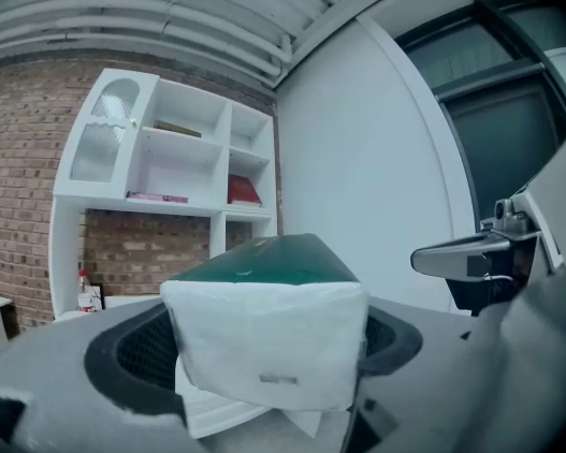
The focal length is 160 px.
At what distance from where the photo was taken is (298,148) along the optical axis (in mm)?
1226

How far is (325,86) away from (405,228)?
1159mm

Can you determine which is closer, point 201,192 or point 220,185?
point 220,185

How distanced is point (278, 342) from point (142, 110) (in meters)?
0.880

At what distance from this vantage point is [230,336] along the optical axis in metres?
0.064

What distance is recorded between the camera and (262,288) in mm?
64

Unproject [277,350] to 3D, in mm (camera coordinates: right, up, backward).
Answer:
(-1, -58, -65)

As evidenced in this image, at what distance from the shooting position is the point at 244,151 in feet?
2.548

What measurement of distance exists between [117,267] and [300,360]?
1.005m

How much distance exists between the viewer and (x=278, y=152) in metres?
1.378

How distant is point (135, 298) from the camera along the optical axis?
59.8 centimetres

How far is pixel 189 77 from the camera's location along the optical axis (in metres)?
0.852

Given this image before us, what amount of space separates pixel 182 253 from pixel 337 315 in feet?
3.163

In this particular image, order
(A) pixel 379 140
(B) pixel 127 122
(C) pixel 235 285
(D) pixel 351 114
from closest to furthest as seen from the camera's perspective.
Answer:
1. (C) pixel 235 285
2. (B) pixel 127 122
3. (A) pixel 379 140
4. (D) pixel 351 114

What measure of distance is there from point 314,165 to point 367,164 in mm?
386

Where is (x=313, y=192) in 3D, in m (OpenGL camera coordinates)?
(0.213, 0.236, -1.119)

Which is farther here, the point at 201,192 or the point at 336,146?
the point at 336,146

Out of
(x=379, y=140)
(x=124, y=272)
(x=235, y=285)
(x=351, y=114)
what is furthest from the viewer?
(x=351, y=114)

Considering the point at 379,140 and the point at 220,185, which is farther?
the point at 379,140

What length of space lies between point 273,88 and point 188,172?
1419 mm

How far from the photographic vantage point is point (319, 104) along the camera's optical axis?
3.491 feet

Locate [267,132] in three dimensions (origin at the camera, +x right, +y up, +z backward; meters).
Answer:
(-0.085, 0.598, -0.933)

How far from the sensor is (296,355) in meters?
0.066
